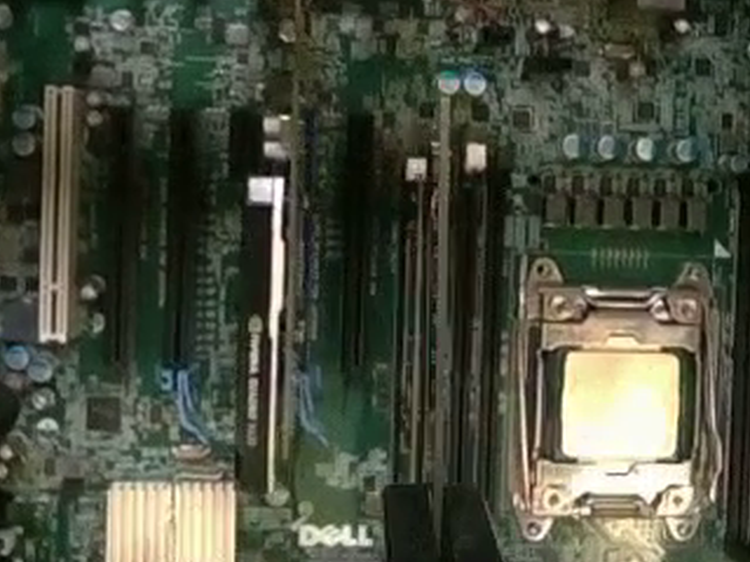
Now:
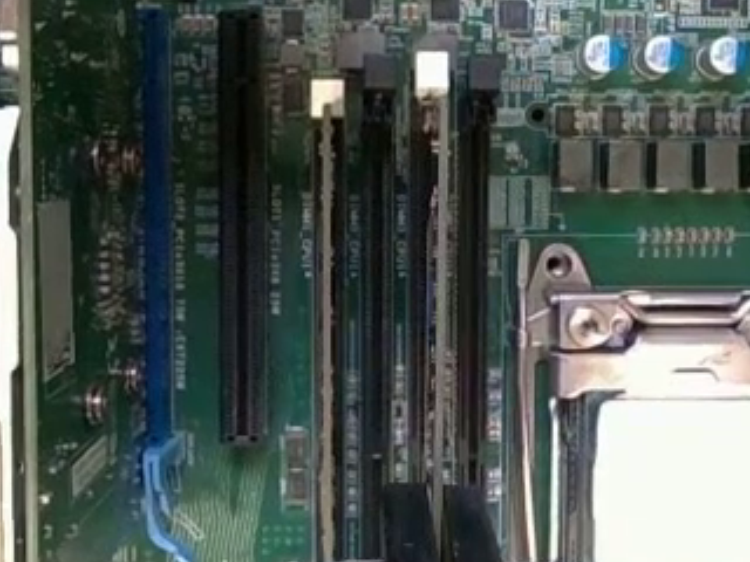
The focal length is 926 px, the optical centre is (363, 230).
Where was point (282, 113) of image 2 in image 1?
[381, 173]
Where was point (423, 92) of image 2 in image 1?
[470, 167]
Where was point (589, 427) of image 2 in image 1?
[560, 368]
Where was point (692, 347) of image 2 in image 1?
[622, 321]
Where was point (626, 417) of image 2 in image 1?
[582, 362]
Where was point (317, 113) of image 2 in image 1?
[411, 178]
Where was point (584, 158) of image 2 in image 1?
[561, 206]
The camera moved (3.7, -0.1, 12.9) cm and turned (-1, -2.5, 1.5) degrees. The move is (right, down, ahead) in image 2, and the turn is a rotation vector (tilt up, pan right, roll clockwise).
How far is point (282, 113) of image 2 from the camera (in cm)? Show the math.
In image 1: (381, 173)
Lens distortion: small
With the camera's turn undone = (381, 173) rotated by (1, 2.5, -1.5) degrees = (420, 156)
Disparity in x = 420 − 282 = 138 px
Pixels from centre = 420 − 363 = 57 px
Depth = (focal length × move right − pixels from centre × move ahead) / disparity = (926 × 3.7 − 57 × 12.9) / 138 = (3426.2 − 735.3) / 138 = 2690.9 / 138 = 19.5 cm
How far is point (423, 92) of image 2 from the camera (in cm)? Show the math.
In image 1: (470, 167)
Lens distortion: small
With the camera's turn undone = (470, 167) rotated by (1, 2.5, -1.5) degrees = (509, 147)
Disparity in x = 509 − 423 = 86 px
Pixels from centre = 509 − 363 = 146 px
Depth = (focal length × move right − pixels from centre × move ahead) / disparity = (926 × 3.7 − 146 × 12.9) / 86 = (3426.2 − 1883.4) / 86 = 1542.8 / 86 = 17.9 cm
